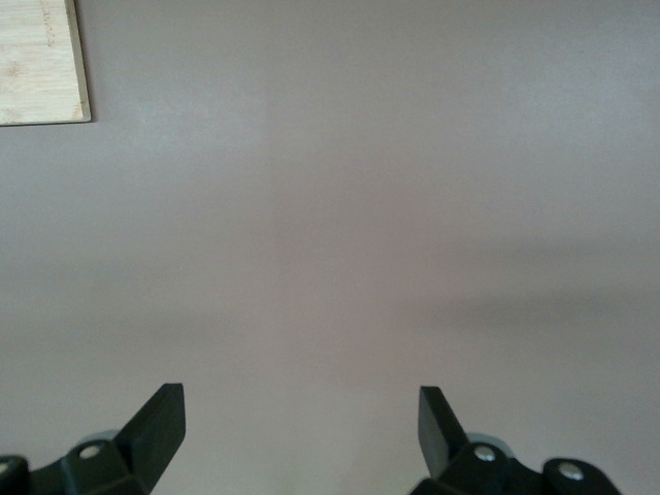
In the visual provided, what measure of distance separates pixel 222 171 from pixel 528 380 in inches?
20.32

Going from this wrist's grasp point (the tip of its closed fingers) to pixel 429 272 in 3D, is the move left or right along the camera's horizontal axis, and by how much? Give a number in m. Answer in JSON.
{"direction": "right", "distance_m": 0.142}

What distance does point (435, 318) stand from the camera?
21.80 inches

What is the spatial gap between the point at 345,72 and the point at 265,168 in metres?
0.158

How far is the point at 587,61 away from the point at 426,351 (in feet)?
1.378

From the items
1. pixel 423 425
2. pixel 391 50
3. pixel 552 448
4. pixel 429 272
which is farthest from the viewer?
pixel 552 448

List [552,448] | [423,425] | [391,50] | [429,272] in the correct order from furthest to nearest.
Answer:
[552,448], [429,272], [391,50], [423,425]

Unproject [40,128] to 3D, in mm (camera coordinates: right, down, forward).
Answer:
(-396, -164, 536)

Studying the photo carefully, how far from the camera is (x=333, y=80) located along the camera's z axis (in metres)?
0.501

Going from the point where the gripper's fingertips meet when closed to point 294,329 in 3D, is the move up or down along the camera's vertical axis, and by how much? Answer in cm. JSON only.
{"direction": "down", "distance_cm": 5.5}

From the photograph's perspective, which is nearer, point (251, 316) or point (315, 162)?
point (315, 162)

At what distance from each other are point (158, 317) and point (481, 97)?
53.2cm

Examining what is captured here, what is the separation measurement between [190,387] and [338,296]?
0.269 m

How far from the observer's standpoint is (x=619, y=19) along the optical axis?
46.7cm

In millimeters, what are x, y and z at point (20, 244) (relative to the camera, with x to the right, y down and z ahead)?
(-452, -6, 571)

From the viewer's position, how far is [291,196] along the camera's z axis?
1.749 feet

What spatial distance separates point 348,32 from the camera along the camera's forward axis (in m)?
0.488

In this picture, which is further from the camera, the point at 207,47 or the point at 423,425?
the point at 207,47

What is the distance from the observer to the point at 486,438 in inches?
22.94

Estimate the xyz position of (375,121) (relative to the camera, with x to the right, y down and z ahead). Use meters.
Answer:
(0.055, -0.163, 0.507)

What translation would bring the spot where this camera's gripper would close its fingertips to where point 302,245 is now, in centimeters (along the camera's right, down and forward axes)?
(-3.0, -6.4, 38.2)

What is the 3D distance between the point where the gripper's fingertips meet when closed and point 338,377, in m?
0.437

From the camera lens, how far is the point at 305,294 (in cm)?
55.9

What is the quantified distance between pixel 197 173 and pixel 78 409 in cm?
42.4

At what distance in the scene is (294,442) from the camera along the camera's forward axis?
60.8 centimetres

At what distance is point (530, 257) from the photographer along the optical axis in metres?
0.529

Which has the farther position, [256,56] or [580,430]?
[580,430]
